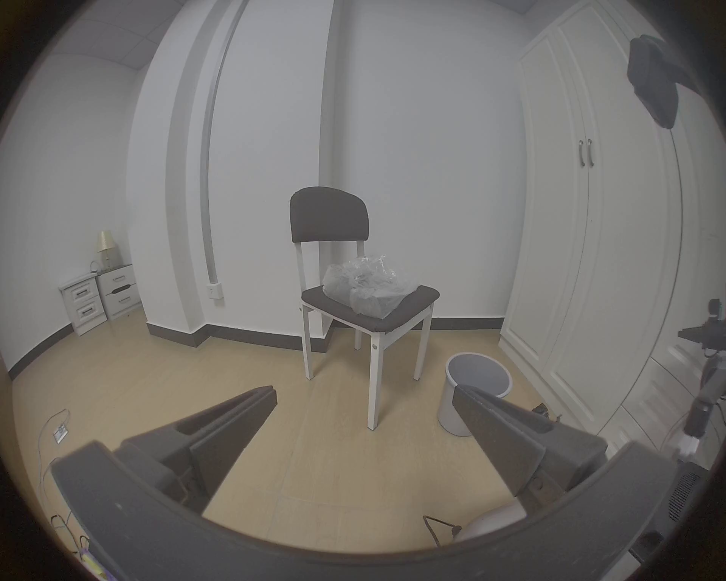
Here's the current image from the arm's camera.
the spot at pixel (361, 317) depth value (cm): 48.6
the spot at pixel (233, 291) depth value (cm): 95.9
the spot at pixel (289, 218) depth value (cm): 81.9
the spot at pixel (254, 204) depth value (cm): 80.5
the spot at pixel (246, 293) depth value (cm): 95.5
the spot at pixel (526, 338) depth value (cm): 80.5
